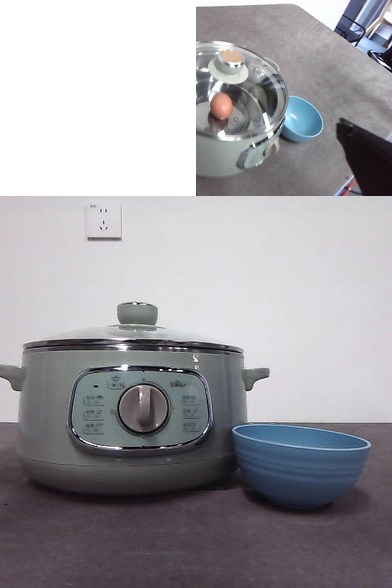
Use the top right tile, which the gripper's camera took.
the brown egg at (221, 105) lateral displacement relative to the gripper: Left 8.6 cm.
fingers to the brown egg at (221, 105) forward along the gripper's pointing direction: 25.5 cm.
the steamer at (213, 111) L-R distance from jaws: Left 10.2 cm.
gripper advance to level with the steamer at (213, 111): 25.3 cm.
